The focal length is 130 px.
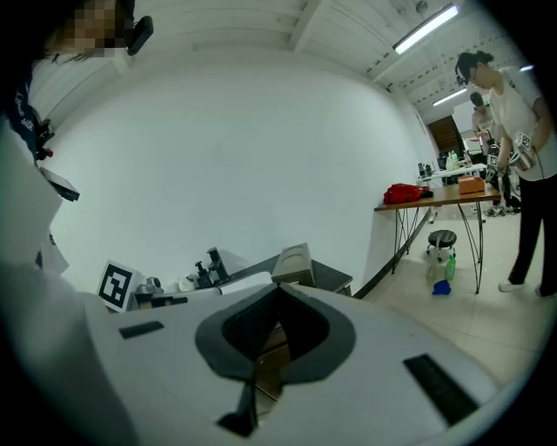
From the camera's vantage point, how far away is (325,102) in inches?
35.58

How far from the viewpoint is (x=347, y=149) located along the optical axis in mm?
948

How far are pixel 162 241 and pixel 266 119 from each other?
94.5 cm

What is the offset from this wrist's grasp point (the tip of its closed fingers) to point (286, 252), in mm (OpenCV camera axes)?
(40, 79, 441)

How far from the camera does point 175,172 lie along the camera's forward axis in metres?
0.564

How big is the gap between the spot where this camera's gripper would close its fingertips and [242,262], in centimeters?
63.1

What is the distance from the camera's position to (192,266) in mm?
596

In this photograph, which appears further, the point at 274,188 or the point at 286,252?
the point at 274,188

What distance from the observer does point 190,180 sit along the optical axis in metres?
0.593

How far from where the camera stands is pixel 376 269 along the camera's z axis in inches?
41.50

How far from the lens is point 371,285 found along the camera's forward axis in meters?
1.033

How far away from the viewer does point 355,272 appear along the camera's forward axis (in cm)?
95.3

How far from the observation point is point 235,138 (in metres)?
0.667

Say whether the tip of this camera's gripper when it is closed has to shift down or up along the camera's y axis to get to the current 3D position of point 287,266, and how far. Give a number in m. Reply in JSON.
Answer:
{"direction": "down", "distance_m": 0.094}

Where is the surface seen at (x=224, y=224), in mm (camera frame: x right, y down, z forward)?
(-281, 16, 655)

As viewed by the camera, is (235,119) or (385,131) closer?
(235,119)

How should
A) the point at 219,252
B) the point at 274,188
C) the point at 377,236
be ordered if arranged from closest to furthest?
the point at 219,252, the point at 274,188, the point at 377,236

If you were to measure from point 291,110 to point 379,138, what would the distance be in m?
1.116

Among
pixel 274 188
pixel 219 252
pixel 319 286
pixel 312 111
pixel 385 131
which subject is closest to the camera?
pixel 319 286

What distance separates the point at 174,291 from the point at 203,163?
68.4cm

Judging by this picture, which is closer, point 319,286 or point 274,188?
point 319,286

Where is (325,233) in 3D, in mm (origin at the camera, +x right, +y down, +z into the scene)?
(309, 80, 850)

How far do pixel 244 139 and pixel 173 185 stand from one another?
0.471 meters

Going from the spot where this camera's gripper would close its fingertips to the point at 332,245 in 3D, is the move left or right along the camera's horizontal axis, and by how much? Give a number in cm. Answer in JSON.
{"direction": "right", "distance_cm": 38.3}

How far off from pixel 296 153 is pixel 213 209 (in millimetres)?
606

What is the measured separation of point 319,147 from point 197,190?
846 millimetres

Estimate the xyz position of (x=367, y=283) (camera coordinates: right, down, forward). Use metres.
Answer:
(0.820, 0.577, 1.013)
